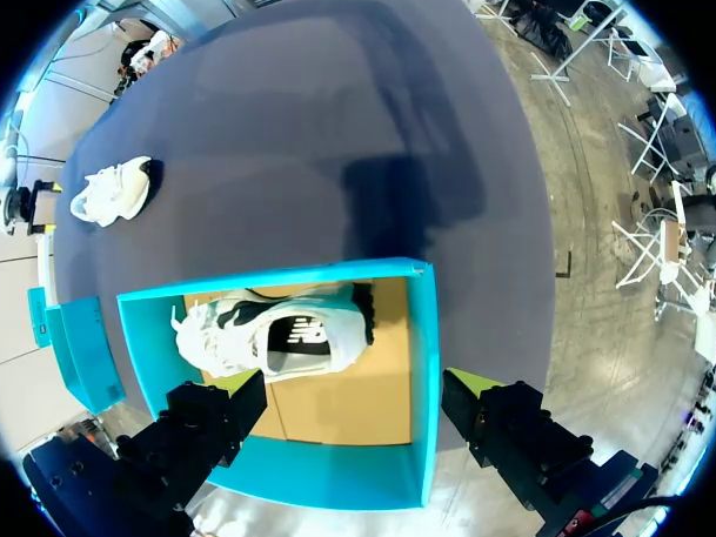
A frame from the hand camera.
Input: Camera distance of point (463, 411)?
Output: As far as I can tell, point (463, 411) is 8.1 centimeters from the camera.
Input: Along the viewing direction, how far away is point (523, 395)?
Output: Along the camera's viewing axis, point (523, 395) is 6.5 centimeters out.
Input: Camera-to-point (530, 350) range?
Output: Point (530, 350) appears at a camera distance of 30.2 centimeters.
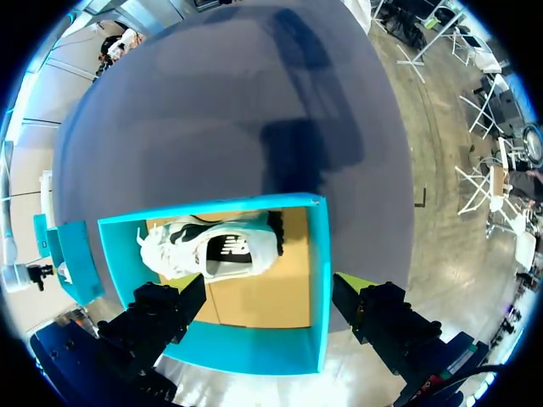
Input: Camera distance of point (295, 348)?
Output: As far as I can tell, point (295, 348) is 27.2 centimeters from the camera.
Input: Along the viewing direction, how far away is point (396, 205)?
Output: Along the camera's viewing axis, point (396, 205) is 29.4 centimeters out.
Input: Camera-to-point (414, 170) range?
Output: Point (414, 170) appears at a camera distance of 95.4 centimeters.
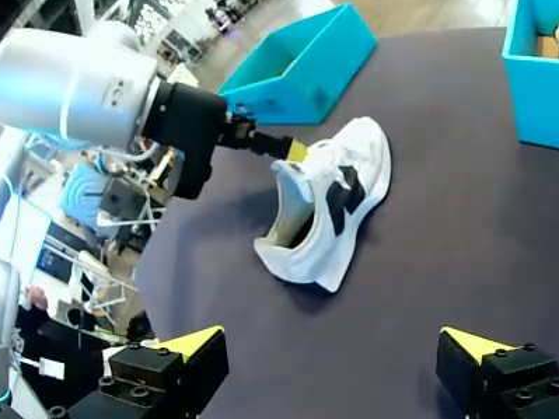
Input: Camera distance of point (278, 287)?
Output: As far as I can tell, point (278, 287) is 47.2 centimeters from the camera.
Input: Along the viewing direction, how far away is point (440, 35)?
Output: Along the camera's viewing axis, point (440, 35) is 51.1 centimeters out.
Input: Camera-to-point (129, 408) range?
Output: Point (129, 408) appears at a camera distance of 5.5 centimeters.
